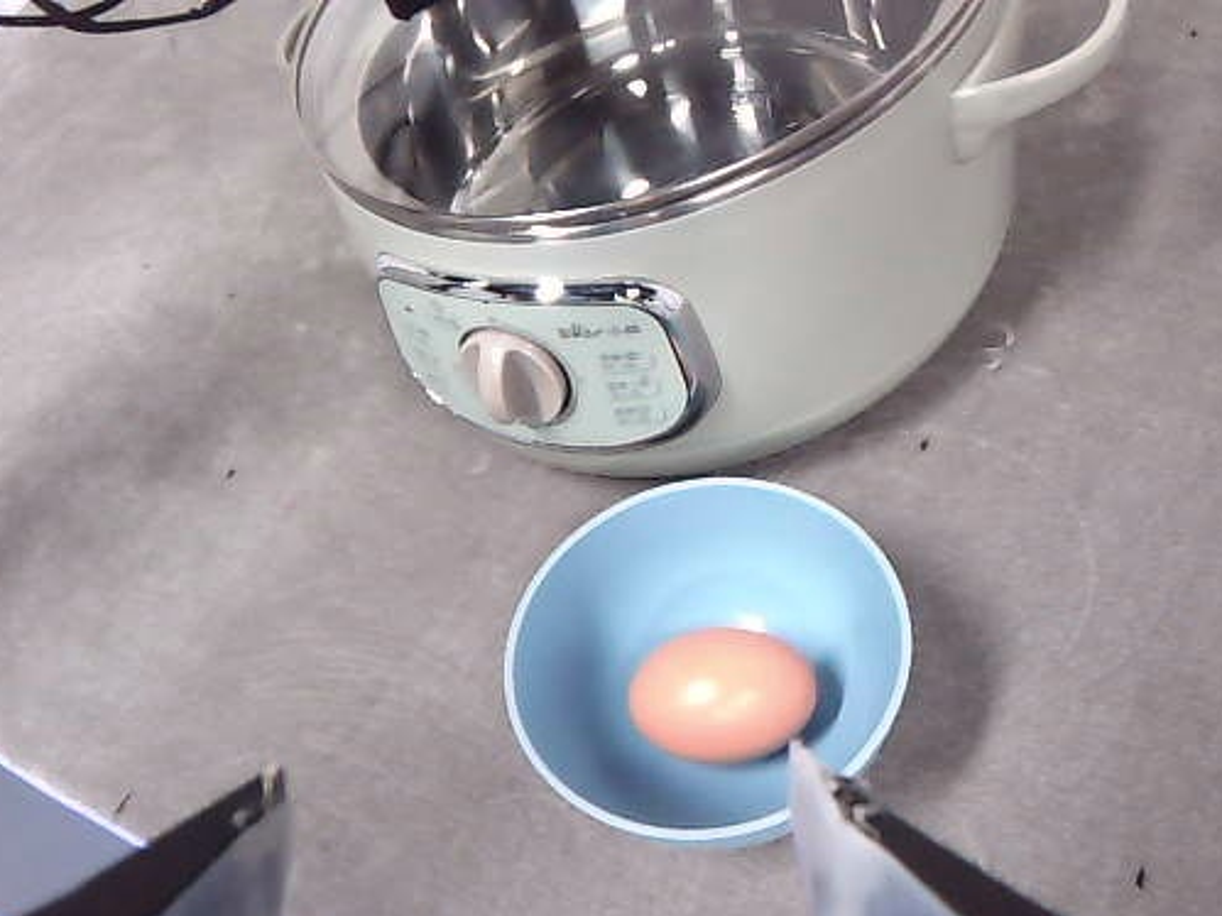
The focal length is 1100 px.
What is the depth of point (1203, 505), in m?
0.36
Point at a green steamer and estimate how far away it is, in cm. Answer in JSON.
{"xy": [826, 322], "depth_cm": 35.0}
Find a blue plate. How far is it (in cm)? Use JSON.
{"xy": [581, 711], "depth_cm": 35.9}
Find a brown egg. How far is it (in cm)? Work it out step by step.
Position in the image: (726, 694)
Endpoints: (628, 695), (816, 695)
Apparent size = 816 - 628 = 188 px
Physical size ≈ 5.8 cm
Distance from the camera = focal length * physical size / apparent size = 1100 * 5.8 / 188 = 33.9 cm
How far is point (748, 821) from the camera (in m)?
0.32
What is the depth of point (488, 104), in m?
0.47
